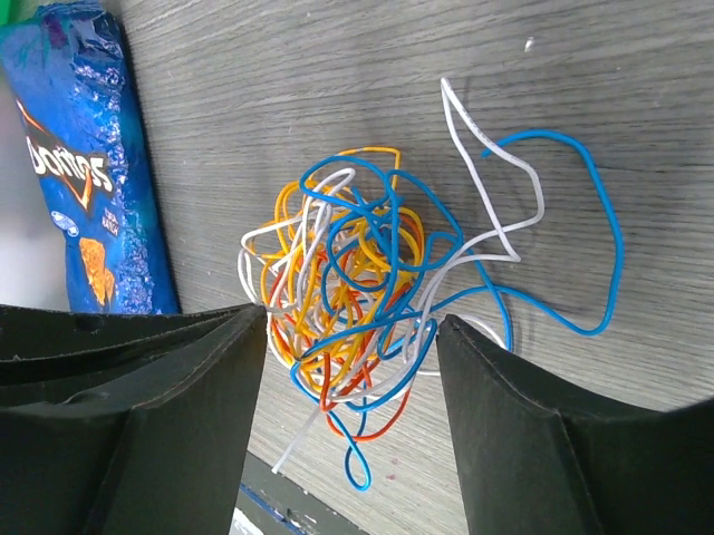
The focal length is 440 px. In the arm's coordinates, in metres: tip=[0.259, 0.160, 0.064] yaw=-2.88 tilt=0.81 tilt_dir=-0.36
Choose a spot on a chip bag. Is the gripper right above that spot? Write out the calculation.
Chip bag: at (63, 56)
Spot straight below the gripper: (375, 304)
Gap right in the image ≈ -0.259 m
Gap up in the image ≈ 0.084 m
Image right, in the arm's axes = (cos(yaw), sin(yaw)) = (cos(-2.88), sin(-2.88)) = (-0.966, -0.259)
Image up, in the arm's axes = (-sin(yaw), cos(yaw)) = (0.259, -0.966)
Move = gap right * image right + gap up * image up = -0.259 * (-0.966, -0.259) + 0.084 * (0.259, -0.966) = (0.272, -0.014) m
New position = tip + move = (0.259, 0.160) + (0.272, -0.014) = (0.531, 0.146) m
Length of the move = sqrt(0.272^2 + (-0.014)^2) = 0.272 m
Lined up (within 0.02 m)? 0.272 >= 0.02, so no
